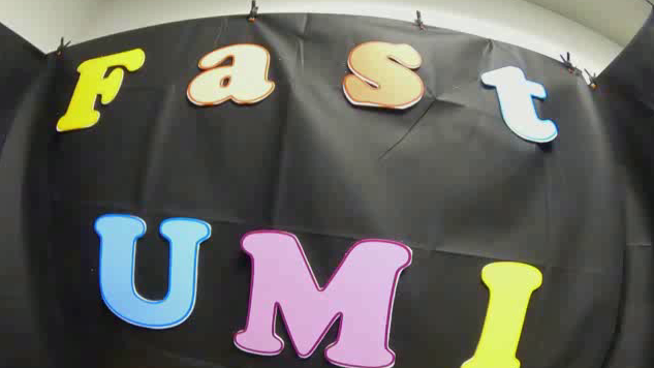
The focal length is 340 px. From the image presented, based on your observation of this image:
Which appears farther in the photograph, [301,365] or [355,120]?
[355,120]

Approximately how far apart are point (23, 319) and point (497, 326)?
1341mm

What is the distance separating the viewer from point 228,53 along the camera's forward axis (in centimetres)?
88.3

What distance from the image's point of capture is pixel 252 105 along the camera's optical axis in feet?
2.667

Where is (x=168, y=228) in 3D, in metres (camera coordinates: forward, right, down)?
(0.713, -0.372, 0.111)

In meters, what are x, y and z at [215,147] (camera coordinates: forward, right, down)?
(0.781, -0.268, -0.110)

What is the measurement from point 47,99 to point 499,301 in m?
1.571

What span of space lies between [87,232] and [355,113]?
31.40 inches

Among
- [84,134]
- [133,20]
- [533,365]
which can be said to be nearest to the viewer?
[533,365]

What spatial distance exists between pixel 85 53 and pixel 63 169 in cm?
57.6

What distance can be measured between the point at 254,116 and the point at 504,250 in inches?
26.88

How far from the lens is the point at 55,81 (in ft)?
3.007

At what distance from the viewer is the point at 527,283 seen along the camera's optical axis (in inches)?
24.46

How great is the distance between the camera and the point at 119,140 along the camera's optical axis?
2.631 ft

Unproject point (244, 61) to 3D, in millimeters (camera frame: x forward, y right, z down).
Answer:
(868, -212, -405)

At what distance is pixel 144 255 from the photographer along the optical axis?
699 millimetres

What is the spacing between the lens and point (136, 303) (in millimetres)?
665

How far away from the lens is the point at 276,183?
0.736 m

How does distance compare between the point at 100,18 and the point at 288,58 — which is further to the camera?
the point at 100,18

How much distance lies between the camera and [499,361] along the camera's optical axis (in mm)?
570

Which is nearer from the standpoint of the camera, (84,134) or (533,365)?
(533,365)

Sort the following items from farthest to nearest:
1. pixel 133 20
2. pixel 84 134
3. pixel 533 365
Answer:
pixel 133 20, pixel 84 134, pixel 533 365

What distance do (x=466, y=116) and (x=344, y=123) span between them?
1.023ft
